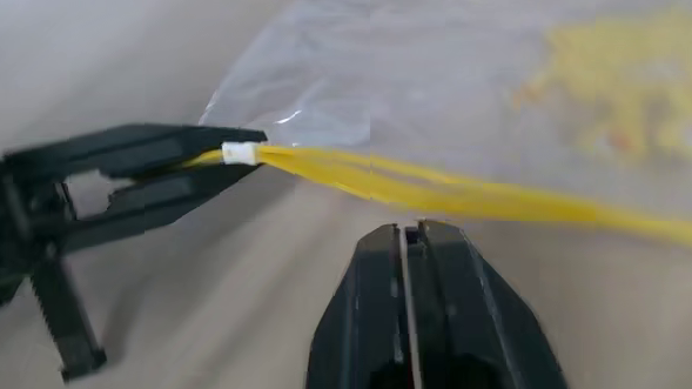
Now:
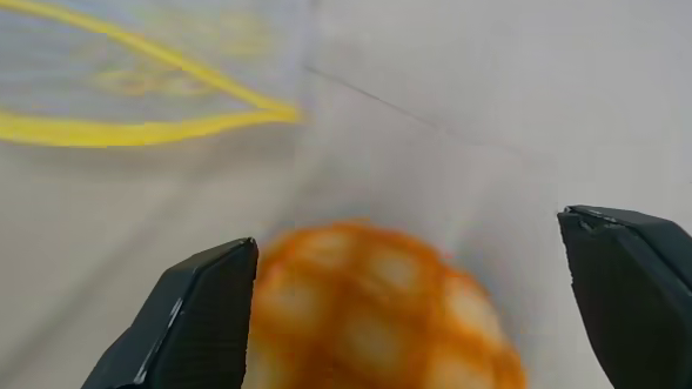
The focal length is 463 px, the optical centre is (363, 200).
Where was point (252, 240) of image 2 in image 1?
on the gripper
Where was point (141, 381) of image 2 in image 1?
on the gripper
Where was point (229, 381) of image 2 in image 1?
on the gripper
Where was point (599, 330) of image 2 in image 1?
on the gripper
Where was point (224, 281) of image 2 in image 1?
on the gripper
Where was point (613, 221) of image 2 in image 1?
on the gripper
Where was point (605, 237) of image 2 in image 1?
on the gripper
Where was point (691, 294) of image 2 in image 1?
on the gripper
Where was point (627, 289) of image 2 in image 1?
on the gripper
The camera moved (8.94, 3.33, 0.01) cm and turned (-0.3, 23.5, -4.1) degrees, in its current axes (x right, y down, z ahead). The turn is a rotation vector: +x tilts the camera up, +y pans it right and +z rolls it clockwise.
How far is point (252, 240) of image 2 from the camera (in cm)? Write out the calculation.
Match in image 1: it moves with the camera, so can't triangulate
Depth by eye ≈ 9.9 cm
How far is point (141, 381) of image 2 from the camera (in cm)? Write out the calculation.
Match in image 1: it moves with the camera, so can't triangulate
Depth by eye ≈ 5.8 cm
